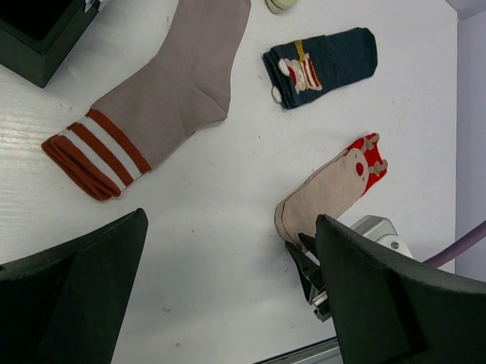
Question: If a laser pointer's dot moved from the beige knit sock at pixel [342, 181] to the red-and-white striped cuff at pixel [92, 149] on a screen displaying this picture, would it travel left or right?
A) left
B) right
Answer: A

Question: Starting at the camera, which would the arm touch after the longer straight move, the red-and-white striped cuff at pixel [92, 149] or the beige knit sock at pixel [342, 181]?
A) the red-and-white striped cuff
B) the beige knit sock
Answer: B

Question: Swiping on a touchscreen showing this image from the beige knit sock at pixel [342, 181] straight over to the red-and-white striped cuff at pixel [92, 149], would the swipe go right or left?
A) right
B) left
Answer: B

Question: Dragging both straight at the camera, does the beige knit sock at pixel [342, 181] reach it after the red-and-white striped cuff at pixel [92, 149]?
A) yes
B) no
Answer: A

